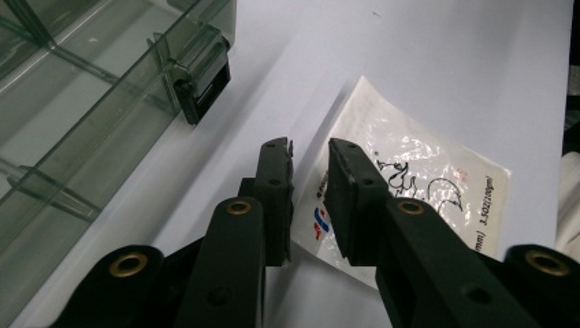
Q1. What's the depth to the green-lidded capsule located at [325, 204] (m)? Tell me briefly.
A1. No green-lidded capsule in view, so I can't say.

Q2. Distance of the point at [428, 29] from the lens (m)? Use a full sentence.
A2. The point at [428, 29] lies at roughly 0.175 m from the camera.

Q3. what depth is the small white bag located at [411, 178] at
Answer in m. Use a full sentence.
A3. In this image, the depth of the small white bag located at [411, 178] is roughly 0.130 m.

